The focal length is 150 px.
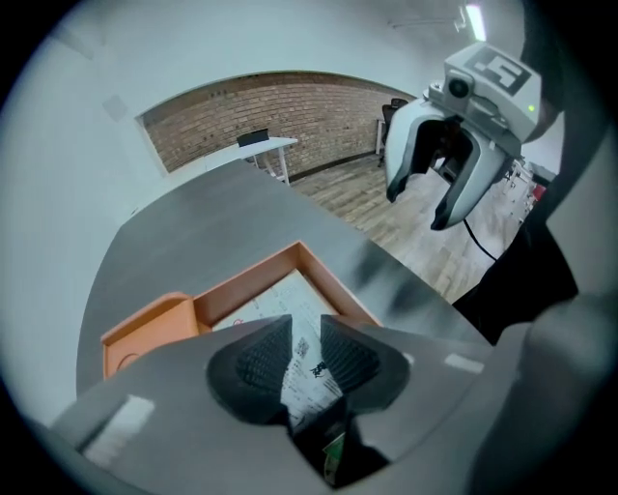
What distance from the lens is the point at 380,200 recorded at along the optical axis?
1.406 metres

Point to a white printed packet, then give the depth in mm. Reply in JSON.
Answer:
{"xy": [304, 375], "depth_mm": 97}

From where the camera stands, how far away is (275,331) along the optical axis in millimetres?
94

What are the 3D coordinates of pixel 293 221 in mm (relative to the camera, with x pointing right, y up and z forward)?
(-22, 40, 255)

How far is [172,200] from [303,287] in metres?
0.618

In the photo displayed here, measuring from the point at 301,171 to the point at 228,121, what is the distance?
1.049 meters

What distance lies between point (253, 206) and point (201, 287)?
0.195m

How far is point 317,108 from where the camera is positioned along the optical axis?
1.379 meters

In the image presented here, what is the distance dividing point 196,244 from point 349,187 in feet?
5.548

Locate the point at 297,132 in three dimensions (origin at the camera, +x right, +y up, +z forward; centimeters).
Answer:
(-8.6, 130.8, 147.0)

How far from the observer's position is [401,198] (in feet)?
4.624

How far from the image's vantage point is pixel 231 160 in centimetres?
64.8

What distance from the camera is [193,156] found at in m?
1.035

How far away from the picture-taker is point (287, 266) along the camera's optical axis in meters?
0.156

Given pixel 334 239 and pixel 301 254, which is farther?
pixel 334 239

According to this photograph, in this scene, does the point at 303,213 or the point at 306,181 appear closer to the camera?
the point at 303,213

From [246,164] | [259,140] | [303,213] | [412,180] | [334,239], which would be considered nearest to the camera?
[334,239]

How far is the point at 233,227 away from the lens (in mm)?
264
